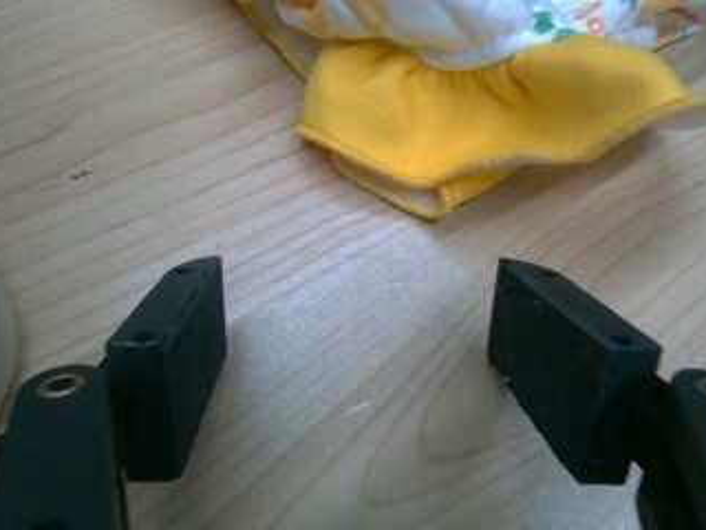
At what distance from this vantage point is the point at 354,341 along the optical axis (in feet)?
0.36

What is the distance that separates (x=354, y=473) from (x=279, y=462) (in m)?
0.01

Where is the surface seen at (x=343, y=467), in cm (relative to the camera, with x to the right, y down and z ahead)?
(-0.2, 4.0, 9.5)

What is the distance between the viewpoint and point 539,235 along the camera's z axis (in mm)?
127

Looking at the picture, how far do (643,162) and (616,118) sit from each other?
0.05 m

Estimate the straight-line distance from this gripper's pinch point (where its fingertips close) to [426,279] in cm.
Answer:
1.9

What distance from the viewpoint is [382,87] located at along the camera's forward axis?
0.405 ft

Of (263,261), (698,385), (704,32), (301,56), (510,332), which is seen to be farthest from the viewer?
(704,32)

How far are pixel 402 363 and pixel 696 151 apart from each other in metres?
0.11

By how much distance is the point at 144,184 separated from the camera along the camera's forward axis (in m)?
0.13

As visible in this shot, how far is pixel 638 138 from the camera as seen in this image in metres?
0.15

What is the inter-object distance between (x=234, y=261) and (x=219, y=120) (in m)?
0.05

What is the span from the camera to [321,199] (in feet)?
0.42

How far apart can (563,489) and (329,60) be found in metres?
0.12

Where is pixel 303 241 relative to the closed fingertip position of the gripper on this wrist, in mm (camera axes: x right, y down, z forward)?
(-13, -13, 7)

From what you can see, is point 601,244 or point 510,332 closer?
point 510,332

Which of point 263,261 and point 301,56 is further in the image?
point 301,56

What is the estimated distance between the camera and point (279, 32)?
15.2 cm

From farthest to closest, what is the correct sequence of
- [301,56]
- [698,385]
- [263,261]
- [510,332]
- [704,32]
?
[704,32], [301,56], [263,261], [510,332], [698,385]

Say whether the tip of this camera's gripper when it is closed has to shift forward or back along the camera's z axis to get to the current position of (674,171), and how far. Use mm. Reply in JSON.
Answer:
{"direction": "forward", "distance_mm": 28}

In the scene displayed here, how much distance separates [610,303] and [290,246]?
0.257ft

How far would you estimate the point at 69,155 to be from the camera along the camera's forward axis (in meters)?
0.13

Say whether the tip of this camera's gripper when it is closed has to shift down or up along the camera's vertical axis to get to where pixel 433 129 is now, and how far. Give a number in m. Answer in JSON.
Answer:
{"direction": "up", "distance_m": 0.043}

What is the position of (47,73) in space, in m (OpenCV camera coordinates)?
(-0.097, -0.061, 0.144)

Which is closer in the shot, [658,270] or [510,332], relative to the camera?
[510,332]

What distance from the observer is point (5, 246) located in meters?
0.11

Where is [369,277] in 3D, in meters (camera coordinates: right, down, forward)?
(0.004, 0.003, 0.117)
